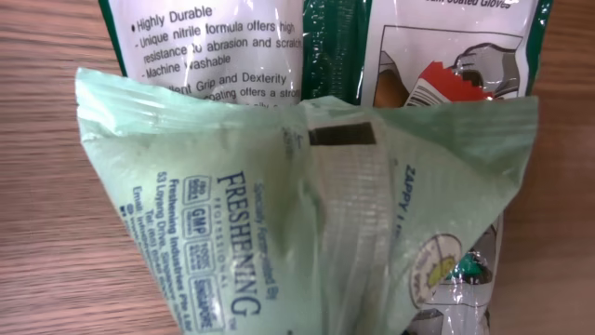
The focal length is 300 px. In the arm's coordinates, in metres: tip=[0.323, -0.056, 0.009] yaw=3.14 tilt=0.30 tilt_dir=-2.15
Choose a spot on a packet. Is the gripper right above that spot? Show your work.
Packet: at (214, 49)
Spot straight below the gripper: (286, 244)
Offset right in the picture ≈ -0.023 m
Offset up in the picture ≈ 0.068 m
Picture right, in the arm's axes = (cos(yaw), sin(yaw)) = (cos(3.14), sin(3.14)) = (-1.000, 0.002)
Picture up, in the arm's axes = (-sin(yaw), cos(yaw)) = (-0.002, -1.000)
Move = offset right × picture right + offset up × picture up = -0.023 × (-1.000, 0.002) + 0.068 × (-0.002, -1.000) = (0.023, -0.068) m
Target = tip + move = (0.323, -0.056) + (0.023, -0.068) = (0.346, -0.124) m
Distance to move = √(0.023² + (-0.068)²) = 0.072 m
Lined up (within 0.02 m)? 0.072 ≥ 0.02, so no
